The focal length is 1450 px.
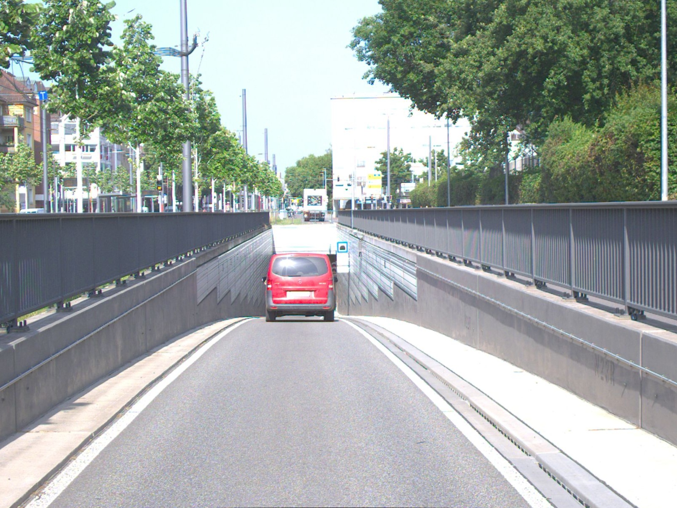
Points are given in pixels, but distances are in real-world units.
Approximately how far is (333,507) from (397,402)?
5.60 meters

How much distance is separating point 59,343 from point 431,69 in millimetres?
62250

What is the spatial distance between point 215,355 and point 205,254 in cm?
1163

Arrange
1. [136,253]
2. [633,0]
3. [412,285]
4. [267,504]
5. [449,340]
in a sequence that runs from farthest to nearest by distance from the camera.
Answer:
[633,0] > [412,285] > [449,340] > [136,253] > [267,504]

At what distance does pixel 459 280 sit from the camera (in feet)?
84.1

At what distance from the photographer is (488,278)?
21.4m

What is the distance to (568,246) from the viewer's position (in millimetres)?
16050

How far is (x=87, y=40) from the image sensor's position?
25552mm

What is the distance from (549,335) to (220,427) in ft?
17.9

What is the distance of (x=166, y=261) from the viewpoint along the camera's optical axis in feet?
80.8

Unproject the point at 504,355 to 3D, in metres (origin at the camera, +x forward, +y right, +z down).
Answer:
(19.64, 2.24, 1.36)

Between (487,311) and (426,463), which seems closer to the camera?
(426,463)

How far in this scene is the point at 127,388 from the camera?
1469 centimetres

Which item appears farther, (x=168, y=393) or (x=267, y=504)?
(x=168, y=393)

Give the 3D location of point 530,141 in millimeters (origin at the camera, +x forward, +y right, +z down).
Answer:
(61988, 8205, -4779)

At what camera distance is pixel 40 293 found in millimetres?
13201

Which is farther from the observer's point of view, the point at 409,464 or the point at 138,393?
the point at 138,393

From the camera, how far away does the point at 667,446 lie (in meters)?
10.3

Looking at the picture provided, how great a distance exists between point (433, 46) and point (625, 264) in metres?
59.5

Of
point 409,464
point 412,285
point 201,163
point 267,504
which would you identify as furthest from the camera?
point 201,163

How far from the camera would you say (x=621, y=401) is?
12.3 metres

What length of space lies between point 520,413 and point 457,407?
892mm

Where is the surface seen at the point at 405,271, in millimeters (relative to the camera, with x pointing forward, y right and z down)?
(40577, 1865, 496)
